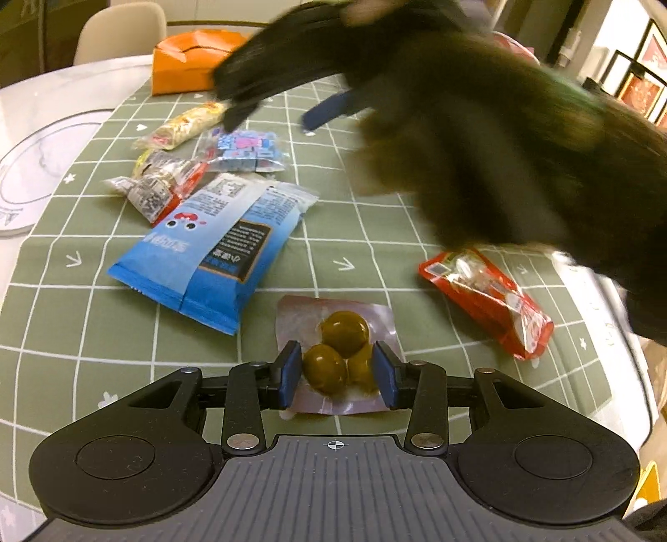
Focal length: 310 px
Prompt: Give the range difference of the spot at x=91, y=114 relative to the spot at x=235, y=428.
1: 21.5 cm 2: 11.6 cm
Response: 1: 21.5 cm

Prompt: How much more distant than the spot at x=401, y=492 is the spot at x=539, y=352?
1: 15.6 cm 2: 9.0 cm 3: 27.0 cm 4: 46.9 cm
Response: 1: 15.6 cm

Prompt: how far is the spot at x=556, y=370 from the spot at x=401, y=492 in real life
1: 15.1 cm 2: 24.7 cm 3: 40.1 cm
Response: 2: 24.7 cm

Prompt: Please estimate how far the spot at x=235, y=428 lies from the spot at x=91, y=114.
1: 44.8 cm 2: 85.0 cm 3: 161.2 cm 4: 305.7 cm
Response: 1: 44.8 cm

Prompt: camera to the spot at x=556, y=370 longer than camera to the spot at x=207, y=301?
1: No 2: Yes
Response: 2: Yes

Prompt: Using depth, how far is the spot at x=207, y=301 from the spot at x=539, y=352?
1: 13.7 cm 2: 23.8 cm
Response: 2: 23.8 cm

